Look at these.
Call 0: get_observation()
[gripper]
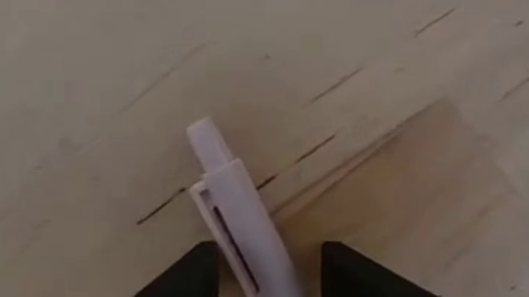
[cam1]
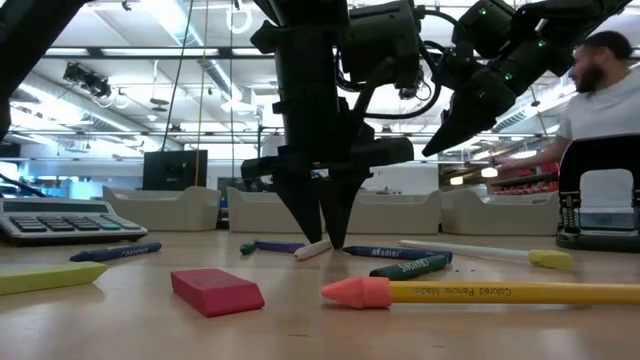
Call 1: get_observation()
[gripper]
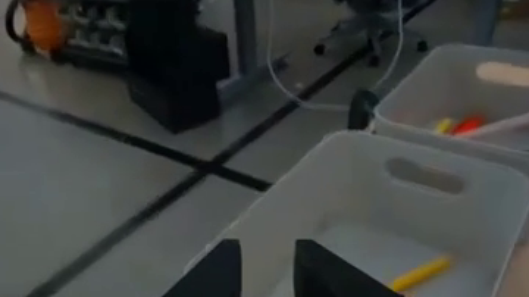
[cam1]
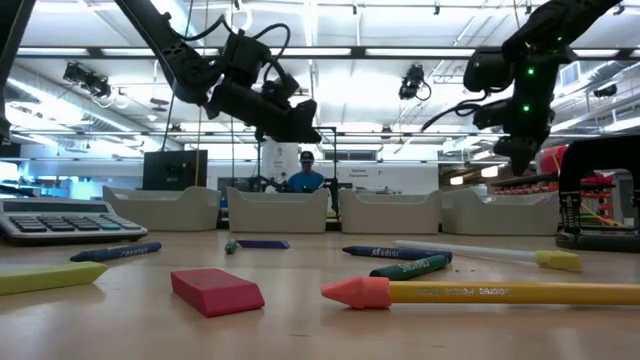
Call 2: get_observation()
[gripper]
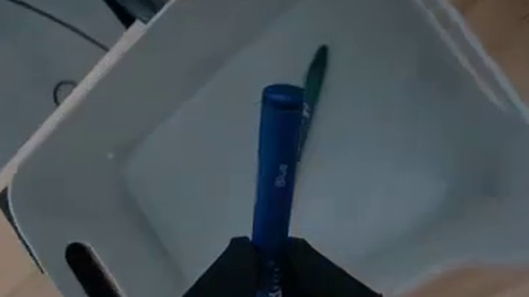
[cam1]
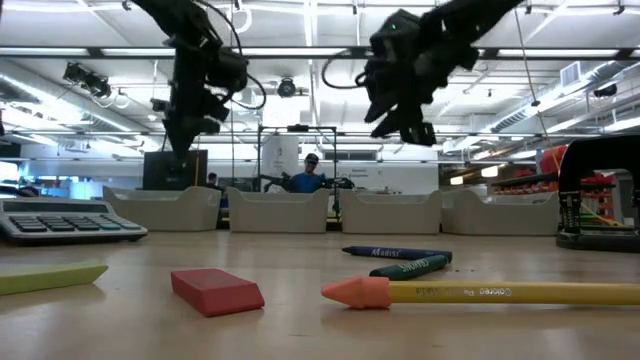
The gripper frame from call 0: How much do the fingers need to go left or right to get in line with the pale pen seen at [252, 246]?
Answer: 6 mm left.
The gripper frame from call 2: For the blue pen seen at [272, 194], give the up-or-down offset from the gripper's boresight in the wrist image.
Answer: 21 mm up.
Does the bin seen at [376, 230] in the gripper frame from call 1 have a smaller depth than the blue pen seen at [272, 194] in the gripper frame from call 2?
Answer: Nope.
